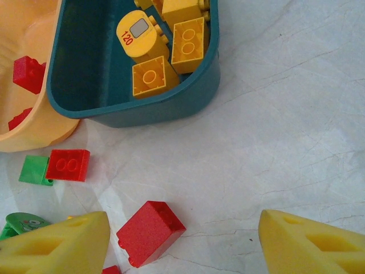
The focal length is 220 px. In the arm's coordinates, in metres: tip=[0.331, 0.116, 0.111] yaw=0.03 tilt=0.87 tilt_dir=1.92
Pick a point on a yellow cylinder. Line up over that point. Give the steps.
Yellow cylinder: at (138, 37)
Where the gripper would land: (225, 221)
Offset right in the image ≈ -0.068 m
Offset up in the image ≈ 0.175 m
Image right, in the arm's axes = (cos(yaw), sin(yaw)) = (cos(0.03), sin(0.03)) = (1.000, 0.030)
Image up, in the arm's axes = (-sin(yaw), cos(yaw)) = (-0.030, 1.000)
Move = offset right * image right + offset up * image up = -0.068 * (1.000, 0.030) + 0.175 * (-0.030, 1.000) = (-0.073, 0.173) m
Target = tip + move = (0.331, 0.116) + (-0.073, 0.173) = (0.258, 0.289) m
Distance to move = sqrt((-0.073)^2 + 0.173^2) = 0.188 m
Lined up before moving (within 0.02 m)? 0.188 >= 0.02, so no
